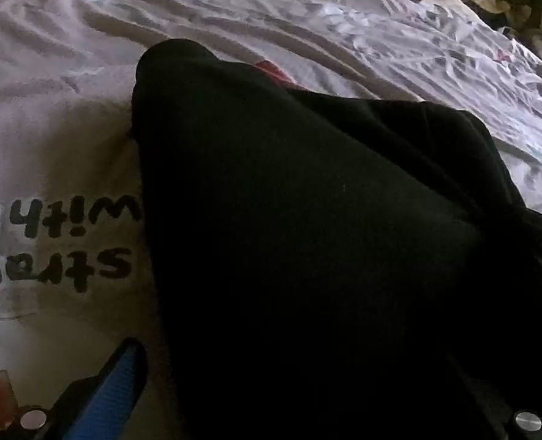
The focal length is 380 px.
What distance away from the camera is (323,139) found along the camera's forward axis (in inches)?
6.04

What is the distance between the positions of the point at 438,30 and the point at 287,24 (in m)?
0.27

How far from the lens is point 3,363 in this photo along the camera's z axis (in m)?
0.12

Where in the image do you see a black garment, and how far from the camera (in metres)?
[329, 315], 0.104 metres

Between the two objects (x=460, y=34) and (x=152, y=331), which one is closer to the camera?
(x=152, y=331)

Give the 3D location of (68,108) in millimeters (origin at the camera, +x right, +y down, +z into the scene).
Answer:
(-125, -71, 204)

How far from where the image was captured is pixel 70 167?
0.18 metres

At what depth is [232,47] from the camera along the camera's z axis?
0.935 ft

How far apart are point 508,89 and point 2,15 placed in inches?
23.27

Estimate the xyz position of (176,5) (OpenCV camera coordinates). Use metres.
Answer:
(-0.095, -0.218, 0.329)

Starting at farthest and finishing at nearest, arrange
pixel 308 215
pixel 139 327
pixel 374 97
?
pixel 374 97
pixel 139 327
pixel 308 215

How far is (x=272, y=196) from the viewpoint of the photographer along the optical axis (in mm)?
123

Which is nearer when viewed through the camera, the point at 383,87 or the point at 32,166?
the point at 32,166

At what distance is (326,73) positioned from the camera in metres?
0.30

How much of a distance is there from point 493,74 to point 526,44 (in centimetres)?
121.2

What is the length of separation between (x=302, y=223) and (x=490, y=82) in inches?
16.74

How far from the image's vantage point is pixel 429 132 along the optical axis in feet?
0.62

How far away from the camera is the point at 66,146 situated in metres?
0.19
